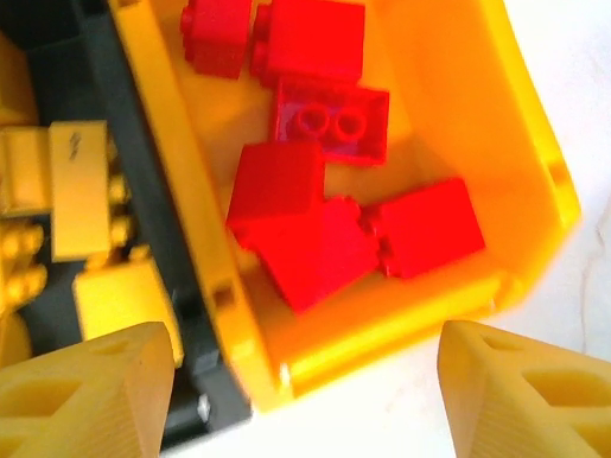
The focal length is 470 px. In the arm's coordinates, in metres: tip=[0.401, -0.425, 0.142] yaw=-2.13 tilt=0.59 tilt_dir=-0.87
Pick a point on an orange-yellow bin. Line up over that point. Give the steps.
Orange-yellow bin: at (516, 114)
Going straight down, the gripper lands at: (254, 282)
Offset right in the image ≈ 0.081 m
Offset up in the image ≈ 0.060 m
Image right, in the arm's axes = (cos(yaw), sin(yaw)) = (cos(-2.13), sin(-2.13)) = (-0.531, -0.848)
Image up, in the arm's axes = (-sin(yaw), cos(yaw)) = (0.848, -0.531)
Move = offset right · image right + offset up · image up = 0.081 · (-0.531, -0.848) + 0.060 · (0.848, -0.531) = (0.008, -0.101) m
Target = tip + move = (0.401, -0.425) + (0.008, -0.101) = (0.409, -0.526) m
Length of the move = √(0.008² + (-0.101)²) = 0.101 m
Lined up before the move (within 0.02 m)? 0.101 ≥ 0.02, so no
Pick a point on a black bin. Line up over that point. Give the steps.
Black bin: at (107, 65)
Going straight down, the gripper lands at: (254, 282)
Offset right in the image ≈ -0.047 m
Offset up in the image ≈ 0.069 m
Image right, in the arm's axes = (cos(yaw), sin(yaw)) = (cos(-2.13), sin(-2.13)) = (-0.531, -0.848)
Image up, in the arm's axes = (-sin(yaw), cos(yaw)) = (0.848, -0.531)
Move = offset right · image right + offset up · image up = -0.047 · (-0.531, -0.848) + 0.069 · (0.848, -0.531) = (0.083, 0.003) m
Target = tip + move = (0.401, -0.425) + (0.083, 0.003) = (0.484, -0.422) m
Length of the move = √(0.083² + 0.003²) = 0.083 m
Lined up before the move (within 0.02 m)? 0.083 ≥ 0.02, so no
